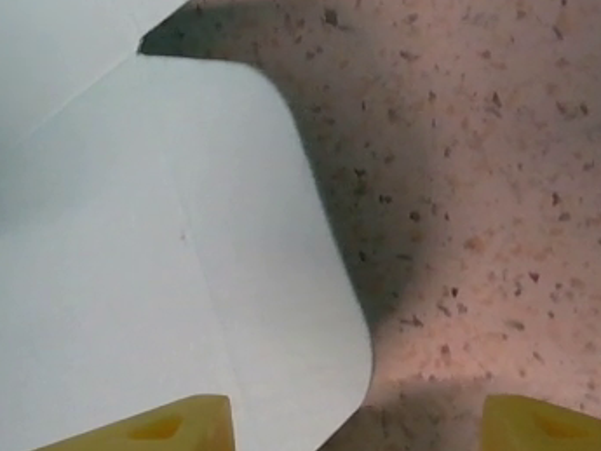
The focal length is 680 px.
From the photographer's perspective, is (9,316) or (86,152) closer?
(86,152)

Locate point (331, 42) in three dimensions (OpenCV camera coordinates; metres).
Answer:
(0.007, -0.041, 0.149)

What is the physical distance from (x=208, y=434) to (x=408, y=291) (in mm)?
71

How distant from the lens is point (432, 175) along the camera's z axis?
13.9 cm

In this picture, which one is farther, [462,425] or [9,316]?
[9,316]

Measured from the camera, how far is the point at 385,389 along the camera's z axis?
15.2 cm

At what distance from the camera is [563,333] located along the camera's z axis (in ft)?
0.42

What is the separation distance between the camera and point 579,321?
0.13 metres

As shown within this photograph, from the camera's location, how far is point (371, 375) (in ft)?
0.49

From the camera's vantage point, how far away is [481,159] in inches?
5.21

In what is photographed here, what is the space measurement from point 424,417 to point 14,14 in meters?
0.15

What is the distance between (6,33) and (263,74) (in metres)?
0.08

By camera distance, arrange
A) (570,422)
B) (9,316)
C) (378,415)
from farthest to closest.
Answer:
(9,316) > (378,415) > (570,422)

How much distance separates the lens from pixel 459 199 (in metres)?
0.14

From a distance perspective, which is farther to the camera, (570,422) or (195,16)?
(195,16)

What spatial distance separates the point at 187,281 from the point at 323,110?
0.06 m

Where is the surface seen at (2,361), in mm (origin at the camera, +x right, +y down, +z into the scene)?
(-96, 44, 231)

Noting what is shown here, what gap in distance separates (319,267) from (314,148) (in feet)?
0.09

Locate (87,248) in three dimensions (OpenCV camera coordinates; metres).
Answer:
(-0.060, 0.006, 0.197)

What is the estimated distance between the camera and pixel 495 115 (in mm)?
129

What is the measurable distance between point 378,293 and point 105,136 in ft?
0.29

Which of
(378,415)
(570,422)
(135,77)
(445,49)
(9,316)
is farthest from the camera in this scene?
(9,316)

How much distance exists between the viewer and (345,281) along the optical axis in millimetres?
151
